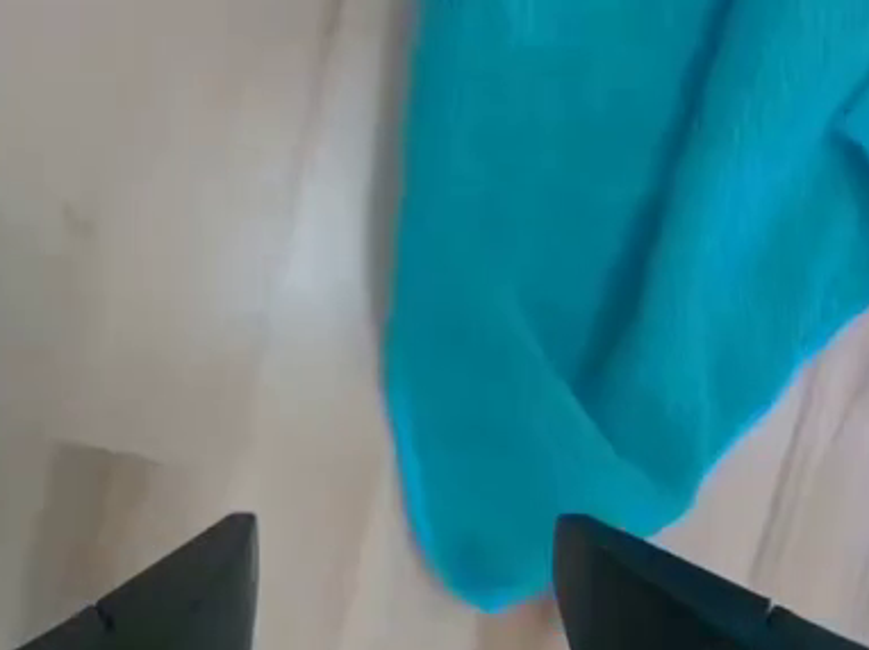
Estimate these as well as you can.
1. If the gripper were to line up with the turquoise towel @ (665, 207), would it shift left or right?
Right
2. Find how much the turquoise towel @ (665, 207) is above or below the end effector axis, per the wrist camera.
Up by 3.5 cm
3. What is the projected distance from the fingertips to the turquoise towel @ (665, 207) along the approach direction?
13.9 cm
